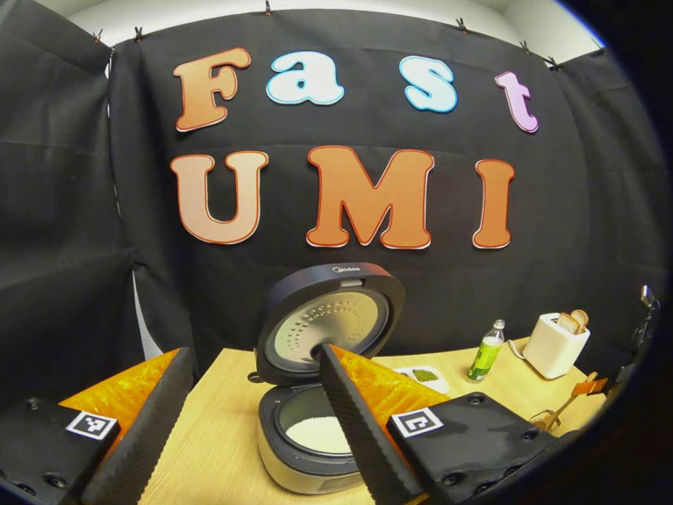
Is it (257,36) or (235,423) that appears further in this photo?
(257,36)

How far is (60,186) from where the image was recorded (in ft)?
1.551

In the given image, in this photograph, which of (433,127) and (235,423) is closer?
(235,423)

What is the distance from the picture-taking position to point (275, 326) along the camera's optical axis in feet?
1.142

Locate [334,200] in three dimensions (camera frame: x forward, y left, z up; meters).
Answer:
(0.767, 0.001, 0.161)

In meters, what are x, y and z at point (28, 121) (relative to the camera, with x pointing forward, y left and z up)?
(0.305, 0.761, 0.392)

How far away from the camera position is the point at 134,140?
73.0cm

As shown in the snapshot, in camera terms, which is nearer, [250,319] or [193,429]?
[193,429]

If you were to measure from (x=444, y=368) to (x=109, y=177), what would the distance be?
1347 mm

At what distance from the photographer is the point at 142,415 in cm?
6.7

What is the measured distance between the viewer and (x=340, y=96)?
0.695m

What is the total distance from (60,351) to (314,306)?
0.731 m

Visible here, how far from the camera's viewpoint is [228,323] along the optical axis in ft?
3.044

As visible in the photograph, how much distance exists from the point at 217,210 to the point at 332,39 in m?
0.734

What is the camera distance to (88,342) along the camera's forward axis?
1.856 feet

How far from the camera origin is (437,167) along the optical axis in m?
0.741

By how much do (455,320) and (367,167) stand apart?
60.7 centimetres
